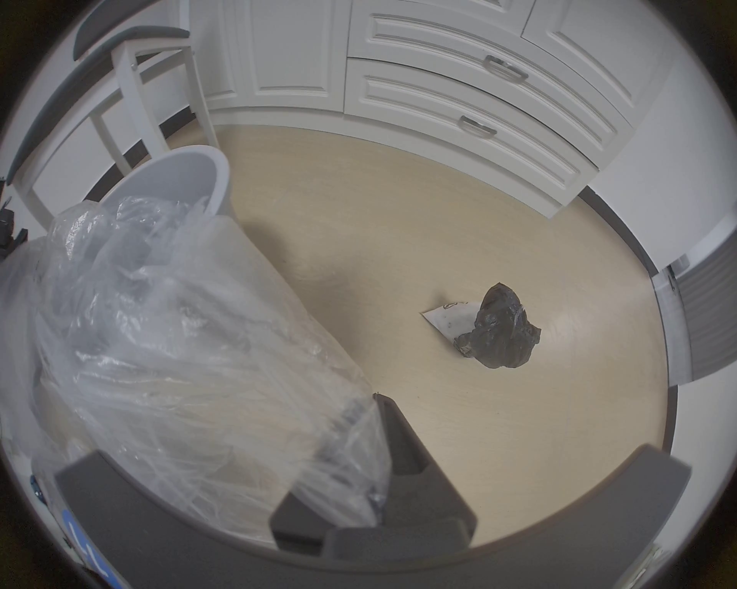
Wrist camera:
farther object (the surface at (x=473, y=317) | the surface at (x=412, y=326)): surface at (x=412, y=326)
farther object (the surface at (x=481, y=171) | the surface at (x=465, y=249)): surface at (x=481, y=171)
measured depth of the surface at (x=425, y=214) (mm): 447
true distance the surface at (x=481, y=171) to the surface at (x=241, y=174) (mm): 730
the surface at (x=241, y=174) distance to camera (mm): 450
